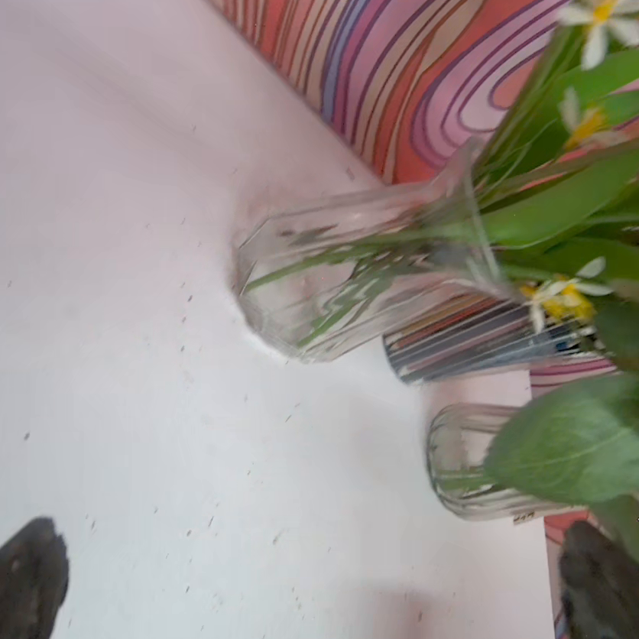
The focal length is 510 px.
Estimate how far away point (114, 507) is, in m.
0.265
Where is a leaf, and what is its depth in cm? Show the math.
Location: (582, 448)
Endpoints: (558, 387), (595, 502)
Size in the image = √((595 − 558)² + (502 − 387)²) = 121 px
Actual size ≈ 3.5 cm
Depth = focal length × actual size / size in the image = 510 × 3.5 / 121 = 14.8 cm
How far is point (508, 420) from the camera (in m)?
0.153
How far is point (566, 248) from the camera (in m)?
0.241
